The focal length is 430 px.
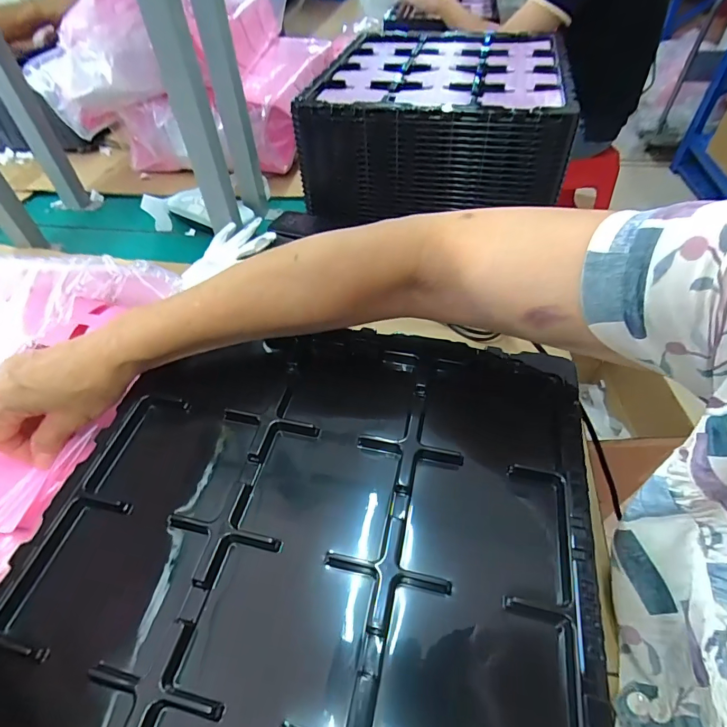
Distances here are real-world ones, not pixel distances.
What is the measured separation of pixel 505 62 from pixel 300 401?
545mm

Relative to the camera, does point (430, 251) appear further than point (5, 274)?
No

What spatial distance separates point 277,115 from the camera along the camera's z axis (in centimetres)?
67.2

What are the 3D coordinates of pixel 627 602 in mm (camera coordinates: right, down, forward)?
(172, 155, 278)

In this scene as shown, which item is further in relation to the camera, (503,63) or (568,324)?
(503,63)

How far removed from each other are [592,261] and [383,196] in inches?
15.17

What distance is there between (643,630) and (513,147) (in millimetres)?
459

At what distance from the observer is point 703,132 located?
1.70 meters

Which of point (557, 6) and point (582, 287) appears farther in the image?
point (557, 6)

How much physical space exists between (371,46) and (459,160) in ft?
1.05

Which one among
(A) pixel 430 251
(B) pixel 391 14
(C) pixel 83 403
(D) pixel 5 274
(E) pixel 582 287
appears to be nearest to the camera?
(E) pixel 582 287

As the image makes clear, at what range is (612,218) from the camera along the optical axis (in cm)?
23.6

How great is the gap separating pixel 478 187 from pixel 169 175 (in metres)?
0.57

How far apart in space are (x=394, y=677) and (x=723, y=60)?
2.10 m

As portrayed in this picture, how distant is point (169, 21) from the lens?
1.353ft

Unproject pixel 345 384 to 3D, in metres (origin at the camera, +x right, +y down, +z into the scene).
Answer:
(-0.017, 0.020, 0.399)

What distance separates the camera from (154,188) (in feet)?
2.62

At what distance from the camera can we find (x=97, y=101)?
2.167 ft

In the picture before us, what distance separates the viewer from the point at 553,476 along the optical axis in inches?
11.06

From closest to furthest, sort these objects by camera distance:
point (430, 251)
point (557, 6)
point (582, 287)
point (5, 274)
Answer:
point (582, 287) < point (430, 251) < point (5, 274) < point (557, 6)

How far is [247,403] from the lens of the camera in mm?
388

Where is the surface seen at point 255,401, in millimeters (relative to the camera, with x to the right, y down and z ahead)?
(-98, 35, 390)

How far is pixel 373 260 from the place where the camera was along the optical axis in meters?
0.28
